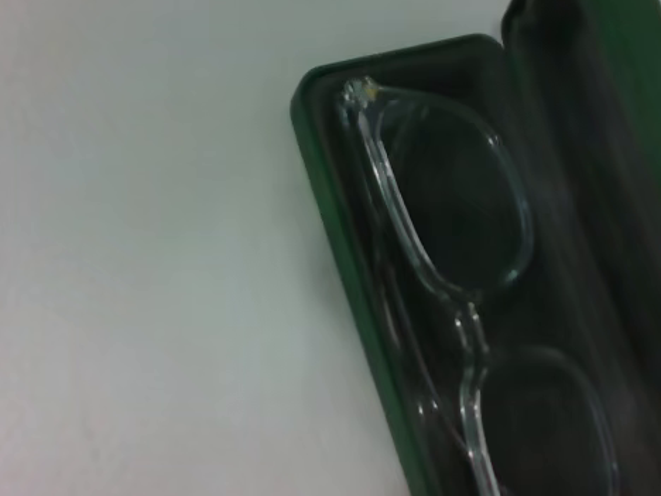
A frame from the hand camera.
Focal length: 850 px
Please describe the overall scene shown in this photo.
An open green case with a dark interior lies on a plain, pale surface. A pair of eyeglasses with a transparent frame rests inside it. The image is somewhat blurry, and the case extends beyond the edge of the picture.
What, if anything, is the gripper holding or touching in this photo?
No gripper is visible in the photo, so nothing can be seen being held or touched.
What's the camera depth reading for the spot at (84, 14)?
about 24.5 cm
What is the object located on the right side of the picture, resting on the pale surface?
An open green case containing eyeglasses.
